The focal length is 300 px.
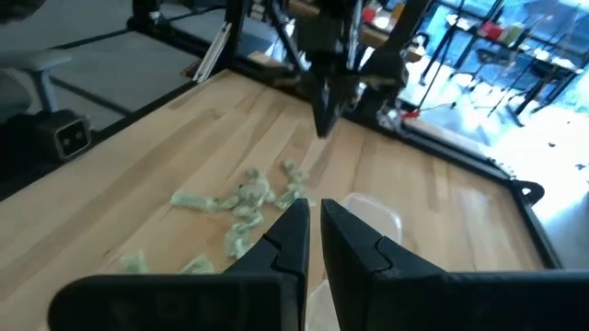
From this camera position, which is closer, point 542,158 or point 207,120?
point 207,120

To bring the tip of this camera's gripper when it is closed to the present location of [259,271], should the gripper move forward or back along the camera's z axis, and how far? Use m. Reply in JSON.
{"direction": "back", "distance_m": 0.050}

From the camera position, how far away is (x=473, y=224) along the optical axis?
53.5 cm

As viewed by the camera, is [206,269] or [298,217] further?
[206,269]

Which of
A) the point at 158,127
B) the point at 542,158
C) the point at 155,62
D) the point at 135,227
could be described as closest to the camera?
the point at 135,227

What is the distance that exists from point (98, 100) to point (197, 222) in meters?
1.730

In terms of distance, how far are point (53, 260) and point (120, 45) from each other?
2.516 m

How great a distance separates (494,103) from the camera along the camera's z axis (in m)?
3.832

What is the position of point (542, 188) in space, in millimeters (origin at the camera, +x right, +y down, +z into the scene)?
(541, 54, 645)

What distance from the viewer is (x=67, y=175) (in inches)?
14.71

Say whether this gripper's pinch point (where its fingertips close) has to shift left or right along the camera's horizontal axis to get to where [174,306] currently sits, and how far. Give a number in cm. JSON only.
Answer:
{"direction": "left", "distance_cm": 2.5}

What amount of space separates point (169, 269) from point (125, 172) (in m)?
0.162

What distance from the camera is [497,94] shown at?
155.21 inches

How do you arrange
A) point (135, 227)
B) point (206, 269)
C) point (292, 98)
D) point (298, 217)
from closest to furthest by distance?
point (298, 217)
point (206, 269)
point (135, 227)
point (292, 98)

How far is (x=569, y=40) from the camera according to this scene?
3540 mm

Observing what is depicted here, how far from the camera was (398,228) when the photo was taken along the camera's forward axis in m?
0.395

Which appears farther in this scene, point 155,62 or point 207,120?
point 155,62

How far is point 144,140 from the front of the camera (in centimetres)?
46.2

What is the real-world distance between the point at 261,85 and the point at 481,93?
4.175 metres

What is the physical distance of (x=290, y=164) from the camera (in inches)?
20.33

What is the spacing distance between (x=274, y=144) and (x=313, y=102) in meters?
0.169

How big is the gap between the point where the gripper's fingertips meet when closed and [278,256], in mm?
46

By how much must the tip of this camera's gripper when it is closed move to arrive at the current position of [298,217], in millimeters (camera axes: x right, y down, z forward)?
(-9, -3, -21)

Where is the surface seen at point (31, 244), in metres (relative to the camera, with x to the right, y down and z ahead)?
(-0.264, 0.081, 0.300)

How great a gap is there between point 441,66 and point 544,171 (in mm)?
1799

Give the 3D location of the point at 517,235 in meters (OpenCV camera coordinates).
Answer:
(0.414, 0.133, 0.549)

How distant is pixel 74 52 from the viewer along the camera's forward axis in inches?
80.06
